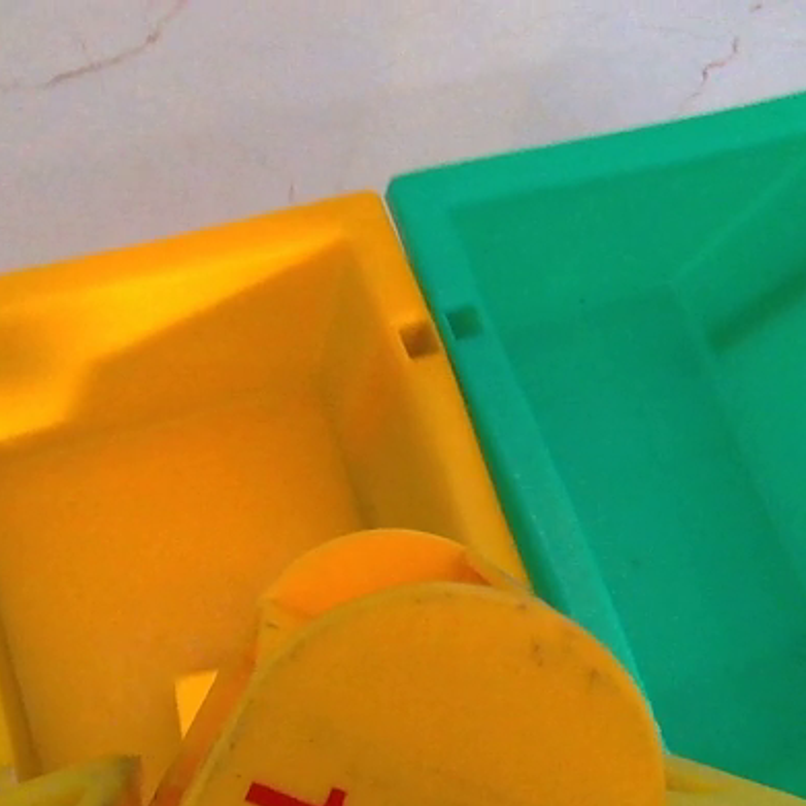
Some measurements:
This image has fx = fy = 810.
Operator: If the robot turned its wrist camera as little as possible so that the green bin located at column 720, row 413 just slipped out of view, would it turn right or left?
a. right b. left
Robot: b. left
Operator: Suppose the image is cut down the middle and the two halves trade places. Would the part of the yellow bin located at column 102, row 495 then sit in the right-hand half?
a. yes b. no
Robot: a. yes
